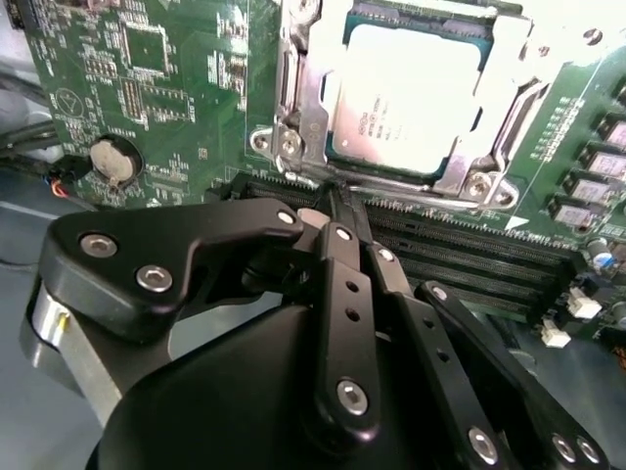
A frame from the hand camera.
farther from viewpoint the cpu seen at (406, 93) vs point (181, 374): The cpu seen at (406, 93).
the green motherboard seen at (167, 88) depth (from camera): 15 centimetres.
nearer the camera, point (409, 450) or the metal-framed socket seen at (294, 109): Point (409, 450).
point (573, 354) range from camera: 17 centimetres.
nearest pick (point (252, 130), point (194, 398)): Point (194, 398).
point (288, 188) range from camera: 17 centimetres.
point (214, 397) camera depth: 6 centimetres.
